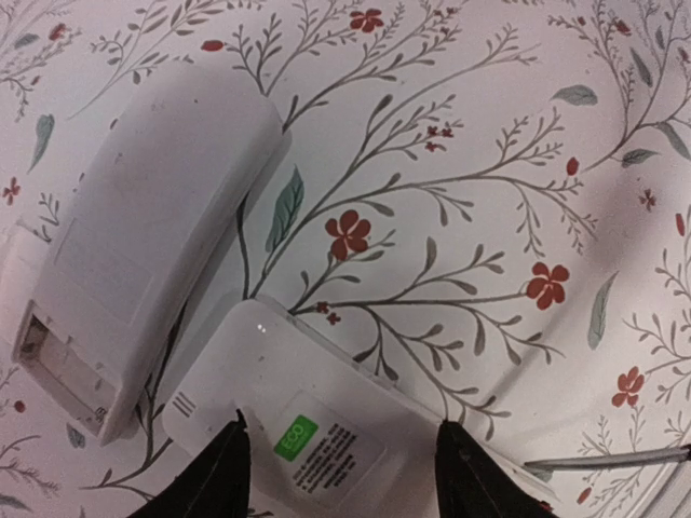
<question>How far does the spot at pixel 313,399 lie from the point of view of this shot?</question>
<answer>Around 9.6 cm.</answer>
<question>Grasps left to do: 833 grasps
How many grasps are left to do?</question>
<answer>There are 833 grasps left to do.</answer>
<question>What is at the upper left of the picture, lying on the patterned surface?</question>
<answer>A long white plastic casing</answer>
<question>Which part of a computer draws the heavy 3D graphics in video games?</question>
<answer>The graphics card (GPU)</answer>
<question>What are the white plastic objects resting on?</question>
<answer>They are resting on a pale cloth with a floral pattern.</answer>
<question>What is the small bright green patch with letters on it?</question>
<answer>It is a label that reads ECO.</answer>
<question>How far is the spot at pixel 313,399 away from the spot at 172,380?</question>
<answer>Around 5.3 cm.</answer>
